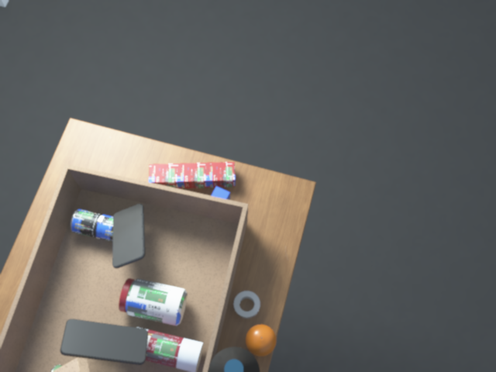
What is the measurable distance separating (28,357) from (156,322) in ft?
0.88

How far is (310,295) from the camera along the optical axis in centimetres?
207.1

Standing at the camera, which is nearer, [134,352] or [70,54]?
[134,352]

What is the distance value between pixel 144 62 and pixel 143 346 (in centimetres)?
149.7

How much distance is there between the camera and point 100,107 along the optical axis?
2337 mm

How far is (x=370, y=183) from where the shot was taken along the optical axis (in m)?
2.23

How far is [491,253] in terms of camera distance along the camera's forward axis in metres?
2.14

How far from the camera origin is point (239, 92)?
237.2 cm

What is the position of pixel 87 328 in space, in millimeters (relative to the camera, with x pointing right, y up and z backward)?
(-312, -279, -1171)

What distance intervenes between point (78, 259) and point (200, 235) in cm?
27.1

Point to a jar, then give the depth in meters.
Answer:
(153, 301), 1.213 meters

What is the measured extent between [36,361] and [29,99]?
137.3 centimetres

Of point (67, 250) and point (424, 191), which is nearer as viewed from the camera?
point (67, 250)

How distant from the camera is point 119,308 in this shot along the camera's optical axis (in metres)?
1.23

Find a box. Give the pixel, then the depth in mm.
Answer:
(193,174), 1361 mm

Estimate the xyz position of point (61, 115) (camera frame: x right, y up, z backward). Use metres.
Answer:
(-0.719, 0.271, -2.320)

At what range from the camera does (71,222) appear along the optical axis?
1.30 meters

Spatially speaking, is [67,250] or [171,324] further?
[67,250]

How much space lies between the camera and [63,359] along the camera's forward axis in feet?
4.07
